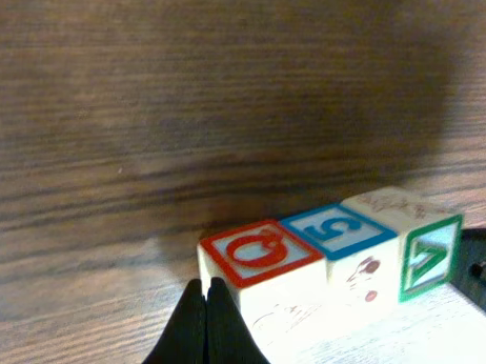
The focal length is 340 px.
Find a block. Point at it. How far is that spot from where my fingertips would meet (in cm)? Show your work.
Where the fingertips would meet: pixel (205, 296), depth ≈ 9.5 cm
Block: pixel (426, 223), depth ≈ 11.5 cm
Forward = object depth − fingertip depth = 11.5 − 9.5 = 2.0 cm
Right of the fingertips ≈ 7.5 cm
Down from the fingertips ≈ -1.7 cm
Distance = √(forward² + right² + down²) = √(2.0² + 7.5² + (-1.7)²) = 7.9 cm
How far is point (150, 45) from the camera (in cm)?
9.3
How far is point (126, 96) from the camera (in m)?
0.094
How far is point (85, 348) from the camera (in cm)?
11.0
